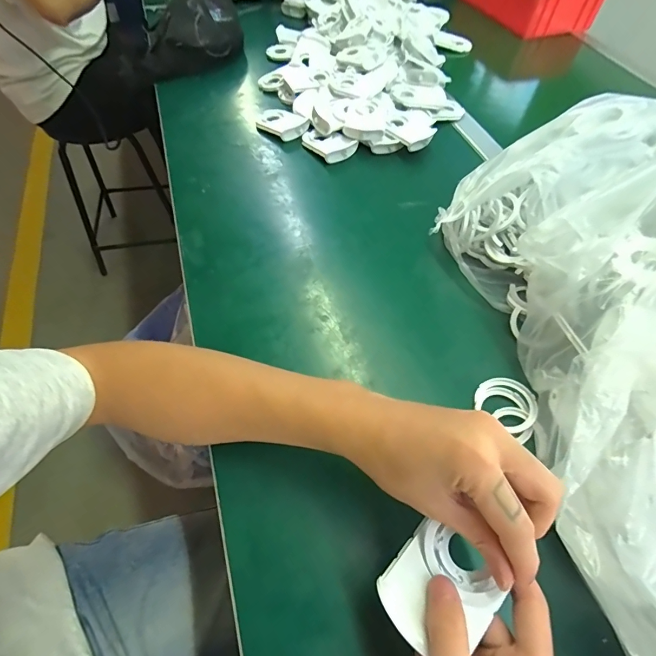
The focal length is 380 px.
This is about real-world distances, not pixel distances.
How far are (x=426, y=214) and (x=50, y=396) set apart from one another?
0.44 metres

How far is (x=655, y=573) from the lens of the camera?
204 mm

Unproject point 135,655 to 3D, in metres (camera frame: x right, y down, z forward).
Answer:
(-0.178, 0.303, 0.351)

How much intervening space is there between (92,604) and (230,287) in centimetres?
33.1

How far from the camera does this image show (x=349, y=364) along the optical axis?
0.36 m

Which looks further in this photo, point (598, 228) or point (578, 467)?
point (598, 228)

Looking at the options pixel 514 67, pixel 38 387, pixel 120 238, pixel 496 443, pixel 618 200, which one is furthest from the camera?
pixel 120 238

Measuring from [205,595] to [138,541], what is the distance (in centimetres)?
9.3

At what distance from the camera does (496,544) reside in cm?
20.6

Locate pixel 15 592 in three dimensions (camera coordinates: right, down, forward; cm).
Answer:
(-29.4, 25.0, 35.8)

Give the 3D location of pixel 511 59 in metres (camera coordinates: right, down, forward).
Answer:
(0.431, -0.630, 0.892)

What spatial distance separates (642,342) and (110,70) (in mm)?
1361

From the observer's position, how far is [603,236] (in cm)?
33.4

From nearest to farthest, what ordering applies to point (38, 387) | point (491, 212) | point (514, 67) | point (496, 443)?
point (496, 443), point (38, 387), point (491, 212), point (514, 67)

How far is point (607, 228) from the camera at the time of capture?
0.34 m

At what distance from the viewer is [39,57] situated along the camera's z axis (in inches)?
35.99

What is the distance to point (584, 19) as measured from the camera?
2.789 feet

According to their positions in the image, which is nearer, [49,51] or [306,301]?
[306,301]

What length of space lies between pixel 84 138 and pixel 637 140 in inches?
52.49

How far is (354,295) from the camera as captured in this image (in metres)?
0.42

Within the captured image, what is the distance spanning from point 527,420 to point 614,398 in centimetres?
8.1

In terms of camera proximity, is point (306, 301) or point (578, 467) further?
point (306, 301)

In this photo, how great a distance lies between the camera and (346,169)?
1.775 ft
